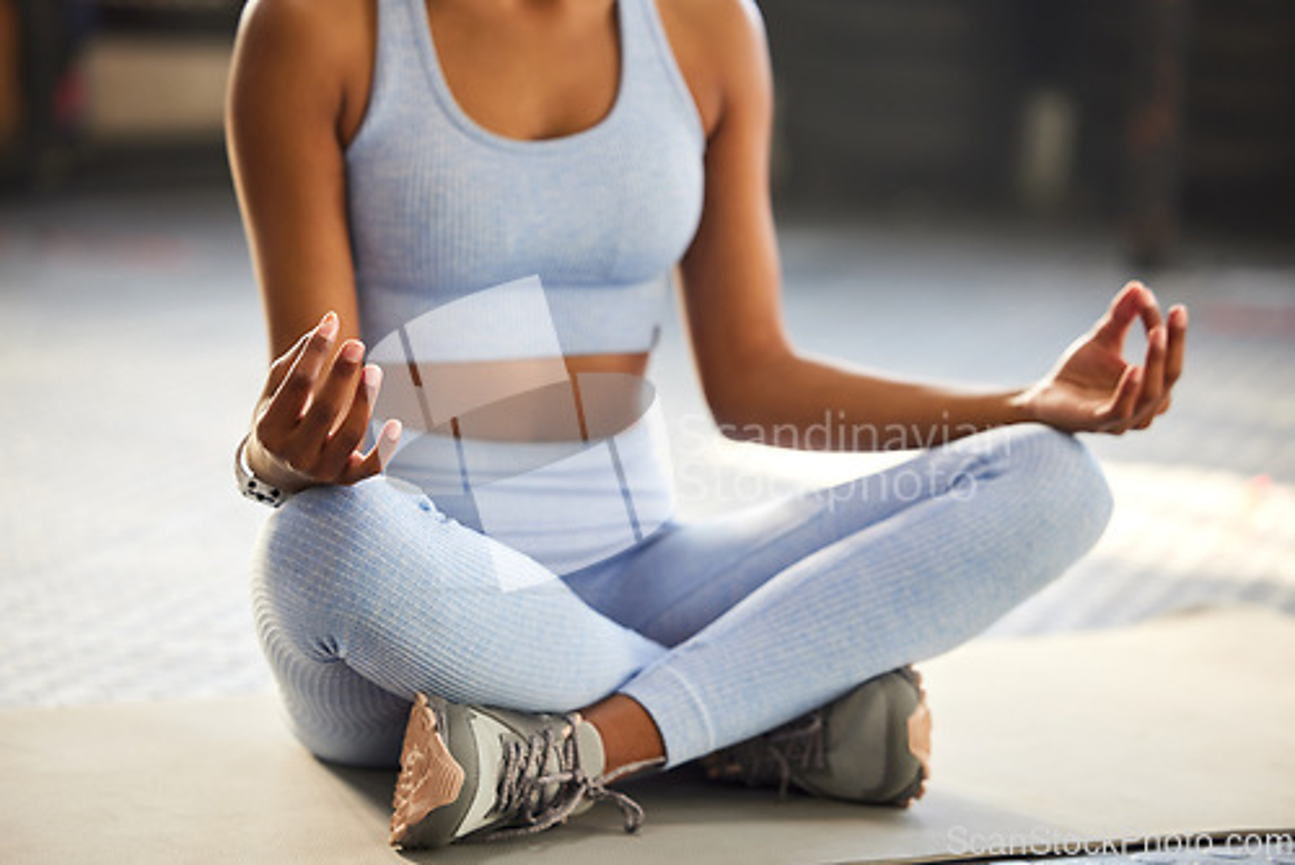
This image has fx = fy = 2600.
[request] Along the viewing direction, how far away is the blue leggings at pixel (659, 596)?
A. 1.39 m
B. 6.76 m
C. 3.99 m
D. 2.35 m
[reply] D. 2.35 m
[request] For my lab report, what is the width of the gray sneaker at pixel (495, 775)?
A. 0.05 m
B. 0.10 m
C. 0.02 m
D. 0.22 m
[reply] B. 0.10 m
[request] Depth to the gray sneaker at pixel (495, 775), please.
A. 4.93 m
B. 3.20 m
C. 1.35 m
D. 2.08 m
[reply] D. 2.08 m
